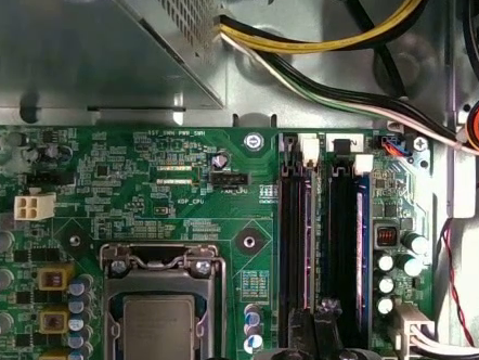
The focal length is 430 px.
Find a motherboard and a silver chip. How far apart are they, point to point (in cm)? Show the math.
Motherboard: pixel (115, 256), depth ≈ 18.2 cm
Silver chip: pixel (158, 323), depth ≈ 18.0 cm
Gap across the image ≈ 3.4 cm
Depth gap = 18.2 - 18.0 = 0.2 cm
Distance = sqrt(gap across the image^2 + depth gap^2) = sqrt(3.4^2 + 0.2^2) = 3.4 cm
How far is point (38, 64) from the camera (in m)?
0.105
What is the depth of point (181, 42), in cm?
10.4
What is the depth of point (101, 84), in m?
0.132
